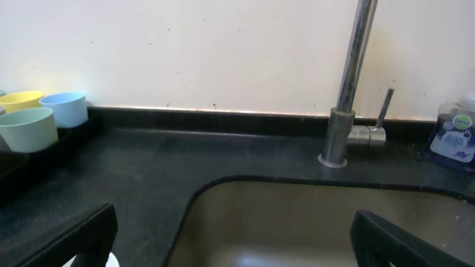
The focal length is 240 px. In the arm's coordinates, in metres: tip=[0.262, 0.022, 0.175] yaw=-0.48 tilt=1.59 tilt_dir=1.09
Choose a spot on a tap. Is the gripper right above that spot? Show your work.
Tap: at (349, 96)
Spot straight below the gripper: below the picture
Error right in the picture: about 0.167 m
Error up in the picture: about 0.285 m
Picture right, in the arm's axes = (cos(yaw), sin(yaw)) = (cos(-0.48), sin(-0.48)) = (0.887, -0.462)
Picture up, in the arm's axes = (-sin(yaw), cos(yaw)) = (0.462, 0.887)
Move = error right * picture right + error up * picture up = 0.167 * (0.887, -0.462) + 0.285 * (0.462, 0.887) = (0.280, 0.176) m
New position = tip + move = (0.262, 0.022) + (0.280, 0.176) = (0.542, 0.198) m
Length of the move = sqrt(0.280^2 + 0.176^2) = 0.331 m
Lined up (within 0.02 m)? 0.331 >= 0.02, so no
